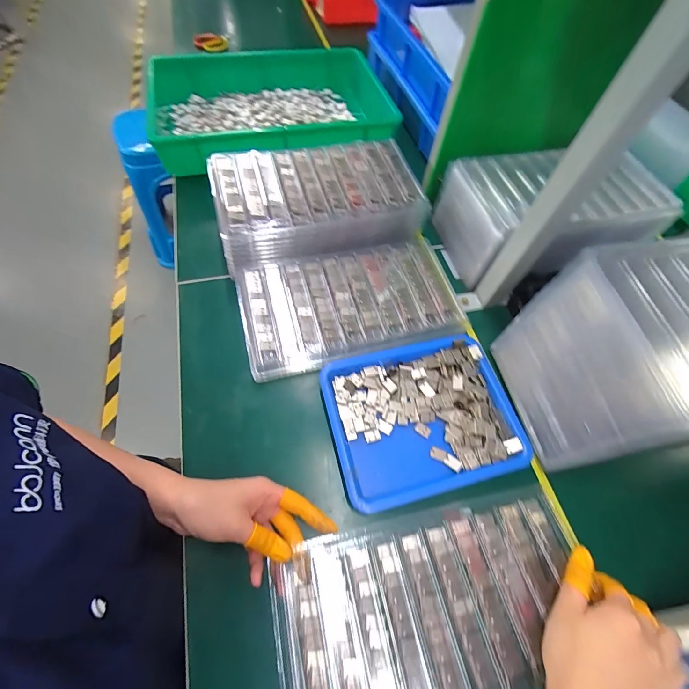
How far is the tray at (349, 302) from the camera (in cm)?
47.4
